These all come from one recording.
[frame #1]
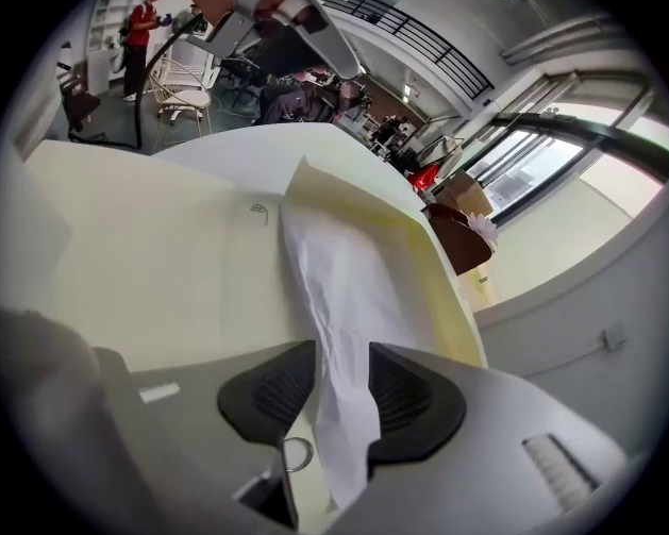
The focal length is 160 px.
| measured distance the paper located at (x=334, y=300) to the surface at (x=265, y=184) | 6.0 inches |
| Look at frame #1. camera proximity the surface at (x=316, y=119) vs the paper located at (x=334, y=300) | the paper located at (x=334, y=300) |
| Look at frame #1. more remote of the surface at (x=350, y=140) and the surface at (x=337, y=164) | the surface at (x=350, y=140) |
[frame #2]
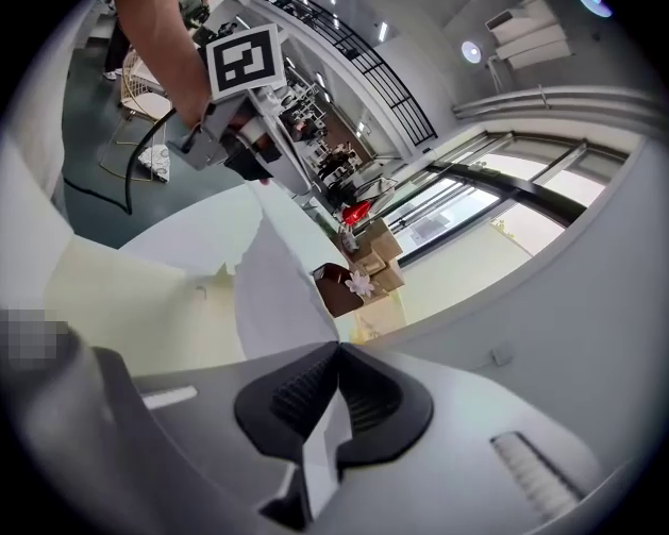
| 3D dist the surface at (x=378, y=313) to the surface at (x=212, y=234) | 60.2 inches |
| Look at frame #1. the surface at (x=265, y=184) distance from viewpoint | 6.6 inches |
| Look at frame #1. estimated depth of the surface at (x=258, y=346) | 4.0 inches |
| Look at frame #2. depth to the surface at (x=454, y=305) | 31.3 inches |
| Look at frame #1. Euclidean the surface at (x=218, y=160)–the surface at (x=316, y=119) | 79.6 inches |
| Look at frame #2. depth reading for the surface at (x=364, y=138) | 198.4 inches |
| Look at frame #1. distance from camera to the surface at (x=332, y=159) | 11.8 inches |
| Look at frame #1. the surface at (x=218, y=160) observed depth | 5.7 inches |
